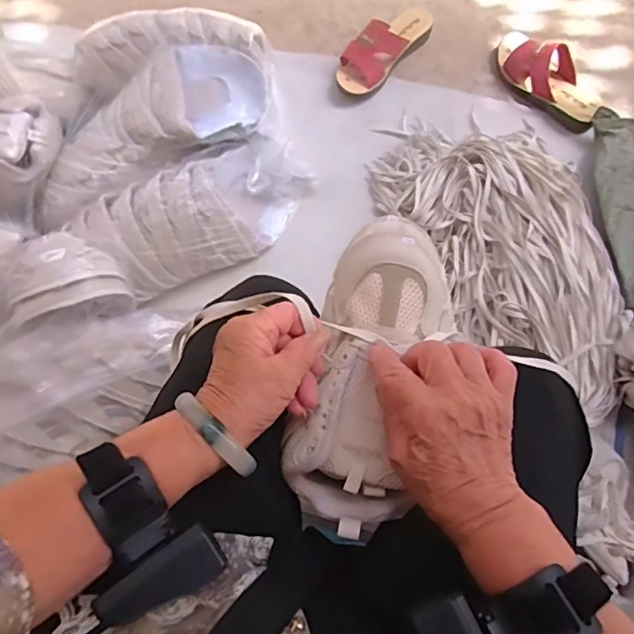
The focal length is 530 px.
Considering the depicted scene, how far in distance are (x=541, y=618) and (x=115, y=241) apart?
677 millimetres

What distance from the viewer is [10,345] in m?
0.681

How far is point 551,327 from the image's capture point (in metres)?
0.772

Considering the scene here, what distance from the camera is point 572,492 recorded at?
0.410 meters

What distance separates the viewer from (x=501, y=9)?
1060 mm

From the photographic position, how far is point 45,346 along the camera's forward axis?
2.229 ft

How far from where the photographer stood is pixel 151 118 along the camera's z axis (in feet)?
2.580

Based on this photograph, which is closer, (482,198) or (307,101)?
(482,198)

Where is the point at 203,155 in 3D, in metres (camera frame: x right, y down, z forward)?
(-0.173, -0.246, 0.806)

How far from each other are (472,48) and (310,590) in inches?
40.18

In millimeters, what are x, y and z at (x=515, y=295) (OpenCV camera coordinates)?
(294, -32, 781)

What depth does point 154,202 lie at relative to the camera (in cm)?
77.2

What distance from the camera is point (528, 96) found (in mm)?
1005

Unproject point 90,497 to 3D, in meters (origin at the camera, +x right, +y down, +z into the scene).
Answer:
(-0.120, 0.096, 0.281)

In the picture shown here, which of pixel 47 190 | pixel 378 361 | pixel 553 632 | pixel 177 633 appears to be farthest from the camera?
pixel 47 190

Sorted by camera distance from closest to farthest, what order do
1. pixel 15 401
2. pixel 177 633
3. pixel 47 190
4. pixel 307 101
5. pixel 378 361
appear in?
pixel 177 633
pixel 378 361
pixel 15 401
pixel 47 190
pixel 307 101

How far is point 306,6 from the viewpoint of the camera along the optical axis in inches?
41.89

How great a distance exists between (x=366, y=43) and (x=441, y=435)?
2.791ft

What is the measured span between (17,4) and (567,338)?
1.241 m

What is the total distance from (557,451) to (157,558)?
1.001 ft

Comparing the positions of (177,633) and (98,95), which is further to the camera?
(98,95)

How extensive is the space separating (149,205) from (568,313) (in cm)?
62.9

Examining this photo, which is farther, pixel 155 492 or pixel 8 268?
pixel 8 268
